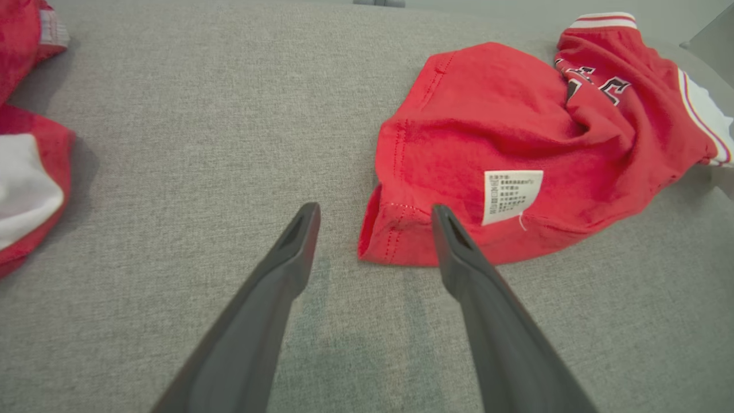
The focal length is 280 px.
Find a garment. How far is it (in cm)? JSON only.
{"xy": [536, 145], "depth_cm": 16.0}
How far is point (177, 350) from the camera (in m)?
0.124
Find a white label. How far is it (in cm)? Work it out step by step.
Pixel: (511, 185)
Edges: (485, 197), (535, 197)
Span in pixels = 535 - 485 = 50 px
Actual span: about 2.5 cm
Depth = focal length * actual span / span in pixels = 280 * 2.5 / 50 = 14.0 cm
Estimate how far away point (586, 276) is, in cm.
17.5
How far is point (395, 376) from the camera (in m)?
0.135
